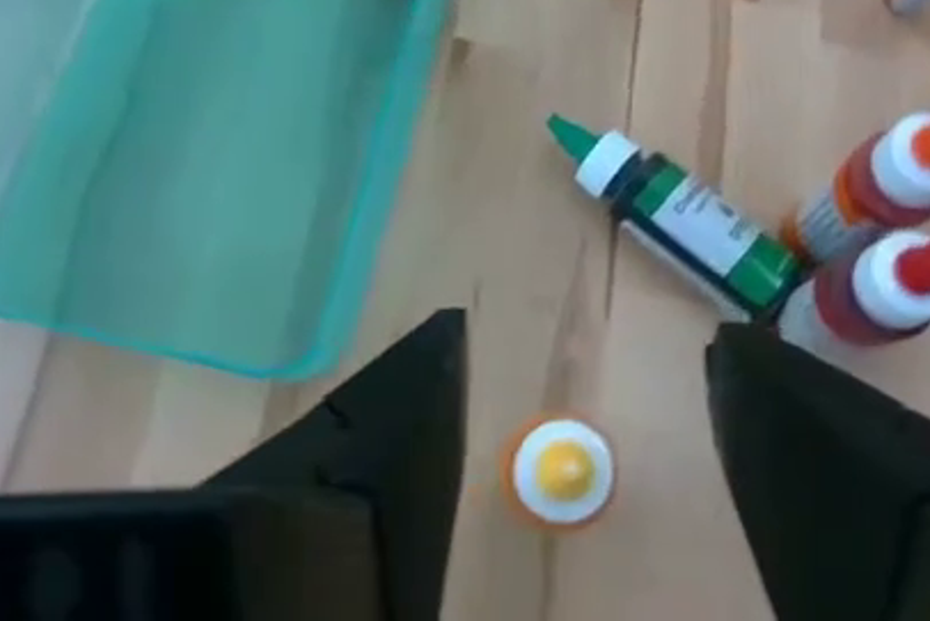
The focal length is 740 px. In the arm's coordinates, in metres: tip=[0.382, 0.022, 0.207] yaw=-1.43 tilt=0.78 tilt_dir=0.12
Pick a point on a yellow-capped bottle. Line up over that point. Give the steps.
Yellow-capped bottle: at (562, 473)
Spot straight below the gripper: (562, 440)
Error right in the picture ≈ 0.000 m
Error up in the picture ≈ -0.009 m
Picture right, in the arm's axes = (cos(yaw), sin(yaw)) = (cos(-1.43), sin(-1.43)) = (0.140, -0.990)
Picture up, in the arm's axes = (-sin(yaw), cos(yaw)) = (0.990, 0.140)
Move = error right · picture right + error up · picture up = 0.000 · (0.140, -0.990) + (-0.009) · (0.990, 0.140) = (-0.009, -0.001) m
Target = tip + move = (0.382, 0.022) + (-0.009, -0.001) = (0.373, 0.021) m
Distance to move = √((-0.009)² + (-0.001)²) = 0.009 m
Lined up before the move (within 0.02 m)? 0.009 < 0.02, so yes
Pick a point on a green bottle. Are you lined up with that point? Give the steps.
Green bottle: at (681, 221)
Spot straight below the gripper: (562, 440)
Error right in the picture ≈ 0.051 m
Error up in the picture ≈ 0.090 m
Picture right, in the arm's axes = (cos(yaw), sin(yaw)) = (cos(-1.43), sin(-1.43)) = (0.140, -0.990)
Picture up, in the arm's axes = (-sin(yaw), cos(yaw)) = (0.990, 0.140)
Move = error right · picture right + error up · picture up = 0.051 · (0.140, -0.990) + 0.090 · (0.990, 0.140) = (0.096, -0.038) m
Target = tip + move = (0.382, 0.022) + (0.096, -0.038) = (0.478, -0.016) m
Distance to move = √(0.096² + (-0.038)²) = 0.103 m
Lined up (within 0.02 m)? 0.103 ≥ 0.02, so no
